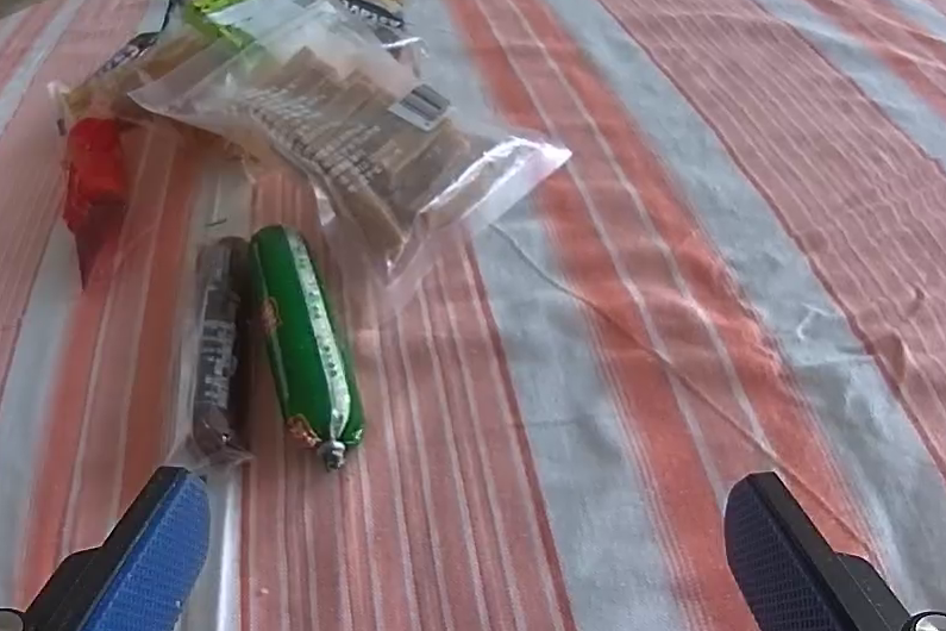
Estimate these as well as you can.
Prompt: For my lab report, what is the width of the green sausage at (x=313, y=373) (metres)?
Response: 0.023 metres

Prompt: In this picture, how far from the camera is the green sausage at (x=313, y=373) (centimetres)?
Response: Looks like 20.5 centimetres.

